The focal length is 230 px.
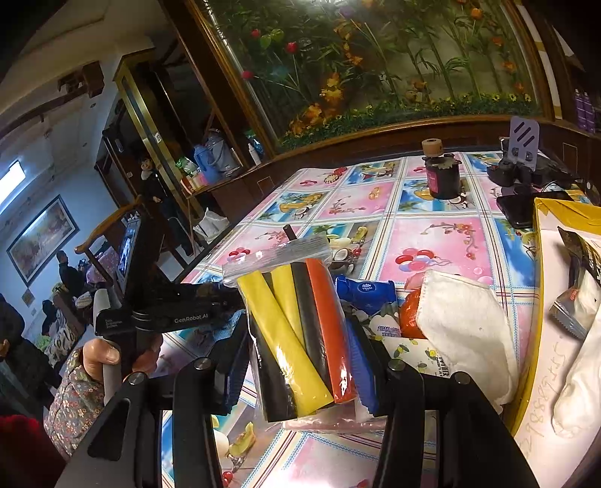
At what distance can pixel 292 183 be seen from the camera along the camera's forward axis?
60.9 centimetres

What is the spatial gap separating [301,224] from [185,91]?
2139 mm

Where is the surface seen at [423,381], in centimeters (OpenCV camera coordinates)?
(4.4, 4.2, 6.2)

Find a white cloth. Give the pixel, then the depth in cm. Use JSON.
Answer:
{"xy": [465, 323], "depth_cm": 12.7}

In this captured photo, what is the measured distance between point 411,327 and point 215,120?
2048 millimetres

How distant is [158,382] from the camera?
66mm

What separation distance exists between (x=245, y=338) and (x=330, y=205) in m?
0.381

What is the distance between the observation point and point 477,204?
258mm

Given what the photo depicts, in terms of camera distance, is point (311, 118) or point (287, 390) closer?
point (287, 390)

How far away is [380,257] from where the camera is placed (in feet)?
0.873

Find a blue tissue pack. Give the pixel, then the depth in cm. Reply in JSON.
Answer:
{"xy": [364, 293], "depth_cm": 19.3}

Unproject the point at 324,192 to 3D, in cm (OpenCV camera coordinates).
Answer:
(6.4, -15.3, 51.3)

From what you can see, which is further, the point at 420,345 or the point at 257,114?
the point at 257,114

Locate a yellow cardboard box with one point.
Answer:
(541, 300)

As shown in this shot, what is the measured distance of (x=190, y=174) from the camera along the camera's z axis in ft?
6.094

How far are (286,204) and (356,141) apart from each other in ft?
2.868

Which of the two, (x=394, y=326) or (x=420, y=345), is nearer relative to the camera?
(x=420, y=345)

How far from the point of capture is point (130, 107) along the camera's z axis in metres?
1.550

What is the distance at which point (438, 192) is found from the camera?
0.992 feet

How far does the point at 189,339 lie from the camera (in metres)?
0.287
